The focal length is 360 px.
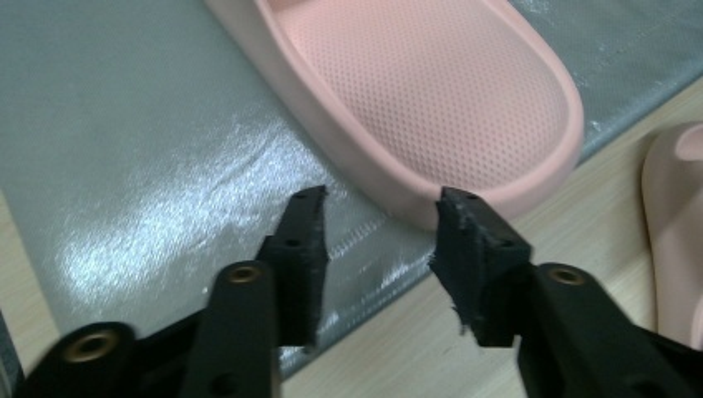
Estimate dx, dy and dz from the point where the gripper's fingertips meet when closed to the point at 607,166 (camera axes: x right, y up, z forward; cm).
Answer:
(24.0, 3.7, 23.4)

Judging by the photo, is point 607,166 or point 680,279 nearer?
point 680,279

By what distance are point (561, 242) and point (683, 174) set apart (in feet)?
0.398

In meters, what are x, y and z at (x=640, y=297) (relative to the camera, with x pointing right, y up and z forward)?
(0.256, -0.087, 0.313)

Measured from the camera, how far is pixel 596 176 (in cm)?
34.3

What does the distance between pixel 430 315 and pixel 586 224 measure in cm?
17.0

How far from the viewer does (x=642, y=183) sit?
33.8 cm

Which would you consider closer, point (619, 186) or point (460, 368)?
point (460, 368)

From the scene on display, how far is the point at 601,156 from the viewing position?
0.349 metres

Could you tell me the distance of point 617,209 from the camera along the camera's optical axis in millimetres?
335

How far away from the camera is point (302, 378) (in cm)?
29.7

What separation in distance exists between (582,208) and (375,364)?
23.9 cm

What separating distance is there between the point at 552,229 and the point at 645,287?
0.302 feet

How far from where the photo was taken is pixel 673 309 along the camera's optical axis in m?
0.302

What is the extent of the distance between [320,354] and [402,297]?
8.4 centimetres

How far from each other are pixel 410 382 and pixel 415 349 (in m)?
0.026

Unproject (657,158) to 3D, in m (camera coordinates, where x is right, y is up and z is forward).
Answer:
(0.291, 0.038, 0.337)

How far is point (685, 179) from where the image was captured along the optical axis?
31.4 centimetres

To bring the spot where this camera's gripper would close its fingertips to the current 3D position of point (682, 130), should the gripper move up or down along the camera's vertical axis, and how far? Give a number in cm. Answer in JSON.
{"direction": "up", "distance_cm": 7.2}

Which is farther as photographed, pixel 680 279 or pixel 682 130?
pixel 682 130

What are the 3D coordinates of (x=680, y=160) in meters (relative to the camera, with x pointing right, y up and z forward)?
(0.302, 0.035, 0.325)

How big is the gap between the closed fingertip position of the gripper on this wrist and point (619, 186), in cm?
33.8

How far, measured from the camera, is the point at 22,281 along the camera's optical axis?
307 millimetres

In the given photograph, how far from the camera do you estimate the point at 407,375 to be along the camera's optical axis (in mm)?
297
